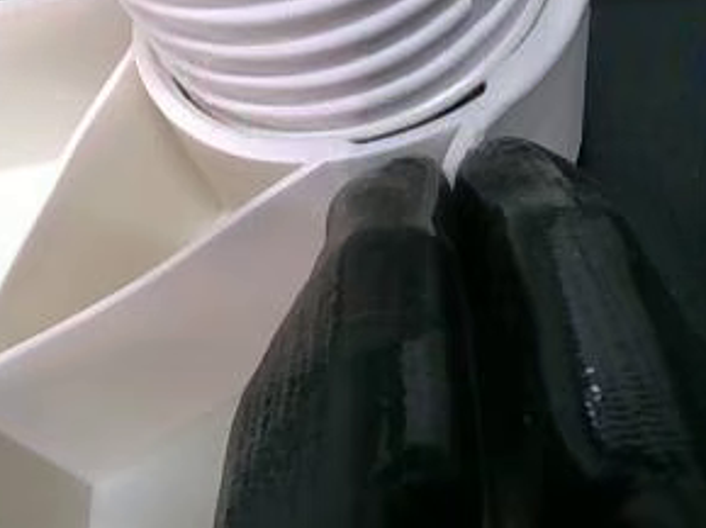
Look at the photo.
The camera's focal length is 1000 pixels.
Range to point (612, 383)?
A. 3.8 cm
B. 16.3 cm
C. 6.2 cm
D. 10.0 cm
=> C. 6.2 cm
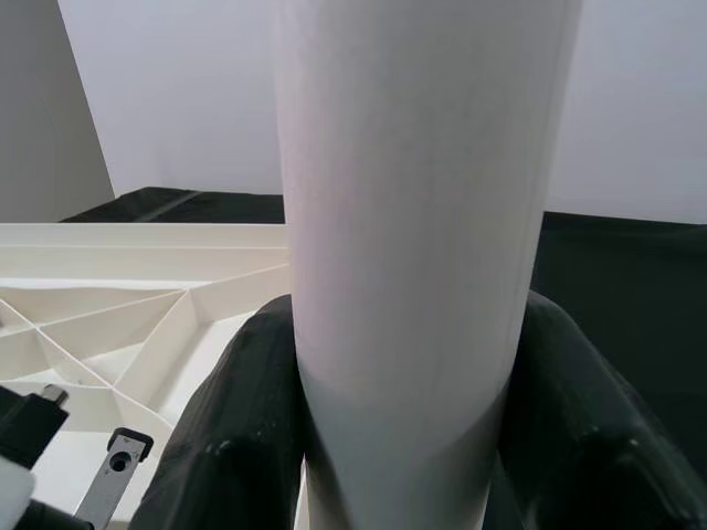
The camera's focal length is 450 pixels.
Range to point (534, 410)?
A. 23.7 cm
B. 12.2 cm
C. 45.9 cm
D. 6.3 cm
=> D. 6.3 cm
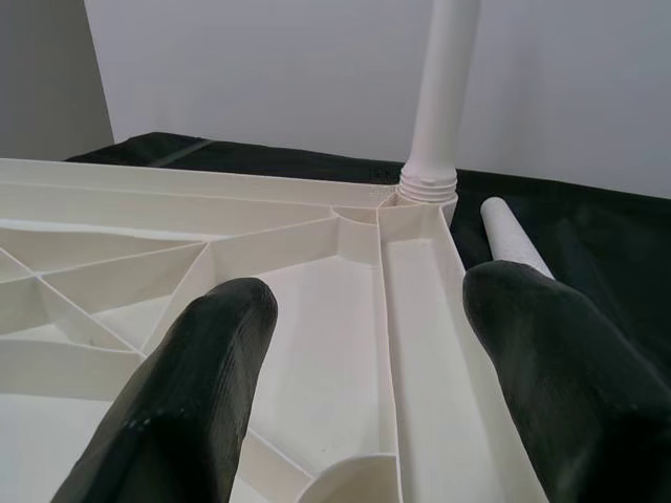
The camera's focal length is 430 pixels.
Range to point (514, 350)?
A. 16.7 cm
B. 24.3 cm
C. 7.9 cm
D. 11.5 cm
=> C. 7.9 cm
